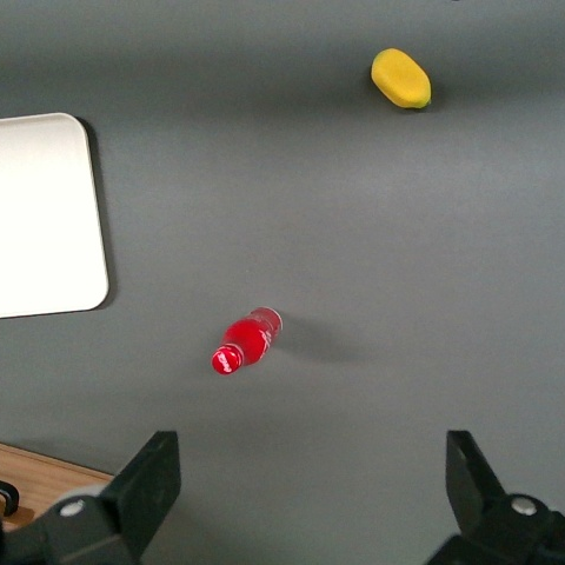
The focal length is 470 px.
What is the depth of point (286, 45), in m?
0.584
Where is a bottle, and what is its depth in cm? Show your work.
Pixel: (247, 341)
Opposite edges: (227, 329), (264, 353)
Apparent span = √((264 - 227)² + (353 - 329)²) = 44 px
Actual span ≈ 4.8 cm
Distance = focal length × actual span / apparent span = 470 × 4.8 / 44 = 51.3 cm
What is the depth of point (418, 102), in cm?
55.2
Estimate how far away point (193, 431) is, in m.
0.657
